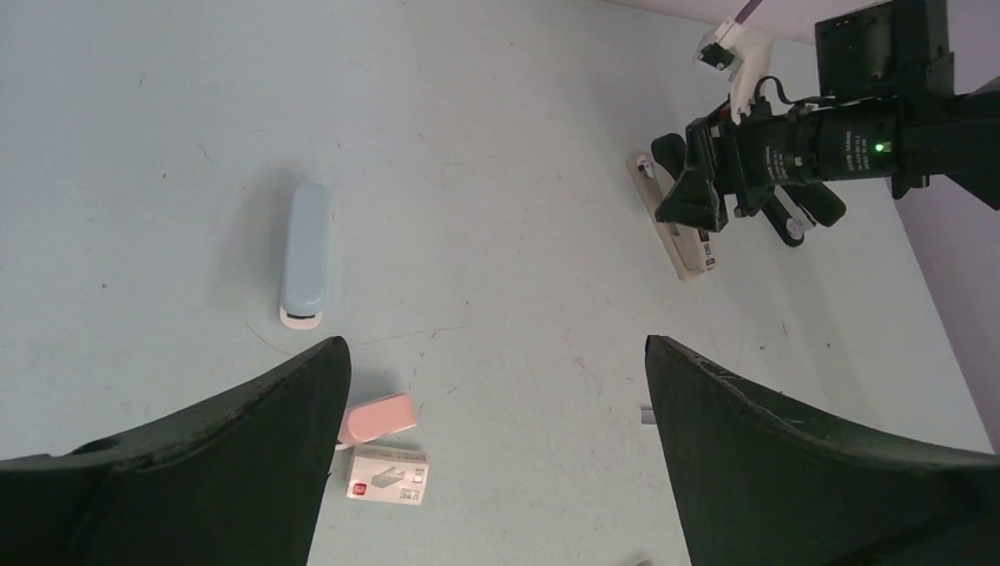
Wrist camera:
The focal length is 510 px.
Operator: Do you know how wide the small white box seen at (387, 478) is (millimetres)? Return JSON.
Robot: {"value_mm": 36}
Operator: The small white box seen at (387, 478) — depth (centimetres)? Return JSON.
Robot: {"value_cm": 35.6}
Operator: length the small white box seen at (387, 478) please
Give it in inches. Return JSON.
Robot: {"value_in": 2.1}
